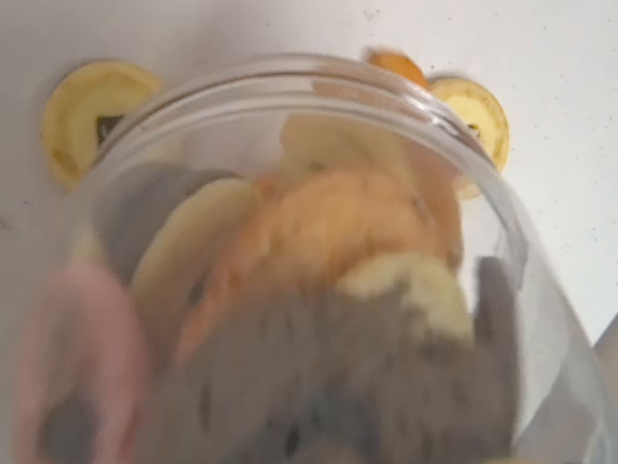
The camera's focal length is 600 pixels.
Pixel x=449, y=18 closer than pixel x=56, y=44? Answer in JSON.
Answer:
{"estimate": false}
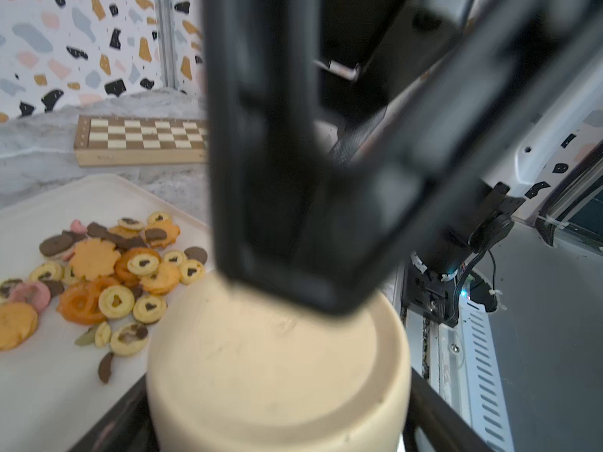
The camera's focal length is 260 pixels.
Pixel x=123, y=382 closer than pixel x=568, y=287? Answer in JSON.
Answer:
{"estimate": true}
